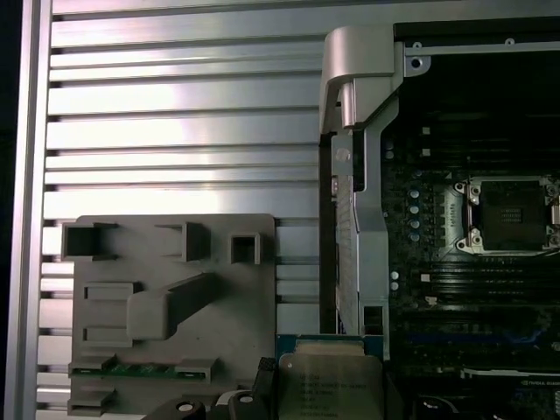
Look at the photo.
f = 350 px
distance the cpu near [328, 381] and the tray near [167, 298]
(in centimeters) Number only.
13
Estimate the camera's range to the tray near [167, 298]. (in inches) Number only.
9
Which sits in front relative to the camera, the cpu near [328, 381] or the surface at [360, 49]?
cpu near [328, 381]
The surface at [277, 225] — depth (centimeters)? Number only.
36
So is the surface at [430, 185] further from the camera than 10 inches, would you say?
yes
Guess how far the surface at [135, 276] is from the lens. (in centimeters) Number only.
36
